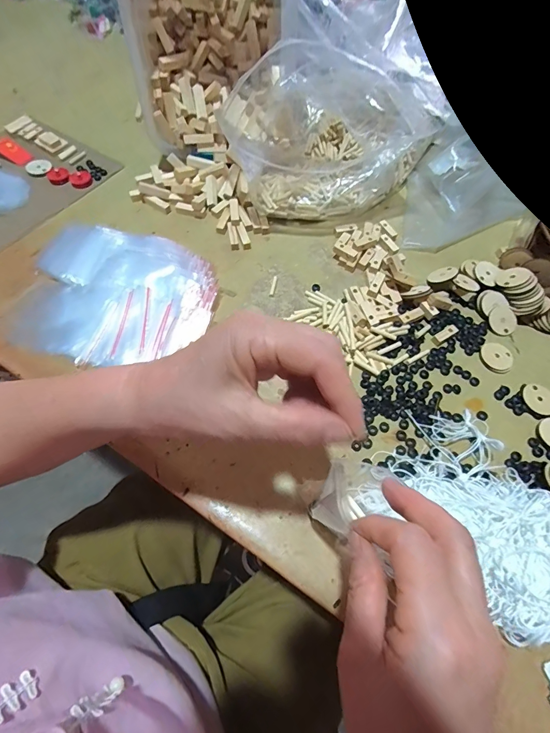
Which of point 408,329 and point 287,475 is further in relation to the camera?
point 408,329

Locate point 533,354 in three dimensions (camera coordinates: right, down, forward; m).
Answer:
(0.296, -0.013, 0.405)

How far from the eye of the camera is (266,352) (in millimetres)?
176

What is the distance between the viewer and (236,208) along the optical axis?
0.483 meters

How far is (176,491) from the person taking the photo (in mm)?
318

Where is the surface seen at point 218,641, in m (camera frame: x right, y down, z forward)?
(-0.065, 0.316, 0.406)

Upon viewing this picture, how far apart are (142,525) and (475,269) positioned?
19.93 inches

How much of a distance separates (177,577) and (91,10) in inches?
45.19

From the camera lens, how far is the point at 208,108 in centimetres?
49.9

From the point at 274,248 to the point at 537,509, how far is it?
39.6 cm

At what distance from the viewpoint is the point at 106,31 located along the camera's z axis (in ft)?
2.468

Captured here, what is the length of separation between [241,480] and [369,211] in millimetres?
404

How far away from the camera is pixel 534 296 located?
1.325ft

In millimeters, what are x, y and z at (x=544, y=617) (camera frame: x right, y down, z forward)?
(199, 186, 262)

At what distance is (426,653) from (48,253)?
20.77 inches

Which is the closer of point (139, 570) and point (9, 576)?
point (9, 576)

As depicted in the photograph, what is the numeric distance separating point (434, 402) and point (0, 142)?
71.9cm

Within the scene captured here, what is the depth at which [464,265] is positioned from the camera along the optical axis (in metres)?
0.451

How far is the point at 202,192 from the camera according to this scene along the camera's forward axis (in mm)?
495

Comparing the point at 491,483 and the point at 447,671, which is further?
the point at 491,483

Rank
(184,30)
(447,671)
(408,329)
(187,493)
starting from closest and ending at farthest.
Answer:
(447,671) → (187,493) → (408,329) → (184,30)

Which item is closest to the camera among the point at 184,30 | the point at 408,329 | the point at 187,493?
the point at 187,493

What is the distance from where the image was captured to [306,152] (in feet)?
1.749
